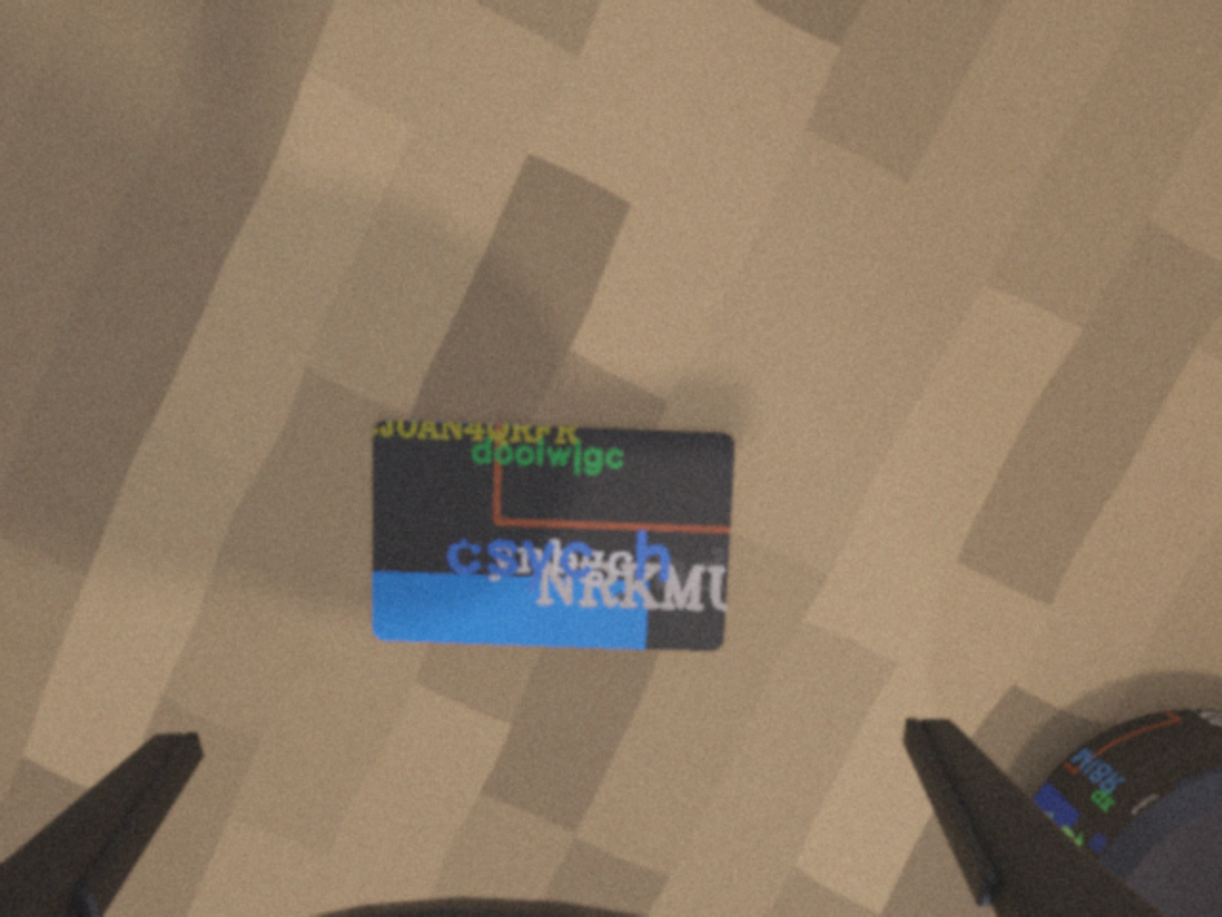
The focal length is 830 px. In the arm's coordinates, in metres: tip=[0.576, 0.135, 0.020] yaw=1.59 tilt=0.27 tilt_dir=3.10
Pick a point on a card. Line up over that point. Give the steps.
Card: pixel (550, 535)
Going straight down, the gripper lands at: (574, 562)
Offset right in the image ≈ -0.006 m
Offset up in the image ≈ 0.007 m
Image right, in the arm's axes = (cos(yaw), sin(yaw)) = (cos(1.59), sin(1.59)) = (-0.019, 1.000)
Image up, in the arm's axes = (-sin(yaw), cos(yaw)) = (-1.000, -0.019)
Move = offset right · image right + offset up · image up = -0.006 · (-0.019, 1.000) + 0.007 · (-1.000, -0.019) = (-0.007, -0.006) m
Target = tip + move = (0.576, 0.135) + (-0.007, -0.006) = (0.569, 0.129) m
Distance to move = √((-0.007)² + (-0.006)²) = 0.009 m
Lined up to begin with (within 0.02 m)? 0.009 < 0.02, so yes
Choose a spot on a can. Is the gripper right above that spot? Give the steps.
Can: pixel (1150, 807)
Going straight down, the gripper lands at: (574, 562)
Offset right in the image ≈ 0.123 m
Offset up in the image ≈ -0.048 m
Image right, in the arm's axes = (cos(yaw), sin(yaw)) = (cos(1.59), sin(1.59)) = (-0.019, 1.000)
Image up, in the arm's axes = (-sin(yaw), cos(yaw)) = (-1.000, -0.019)
Move = offset right · image right + offset up · image up = 0.123 · (-0.019, 1.000) + (-0.048) · (-1.000, -0.019) = (0.046, 0.124) m
Target = tip + move = (0.576, 0.135) + (0.046, 0.124) = (0.622, 0.259) m
Distance to move = √(0.046² + 0.124²) = 0.132 m
Lined up (within 0.02 m)? 0.132 ≥ 0.02, so no
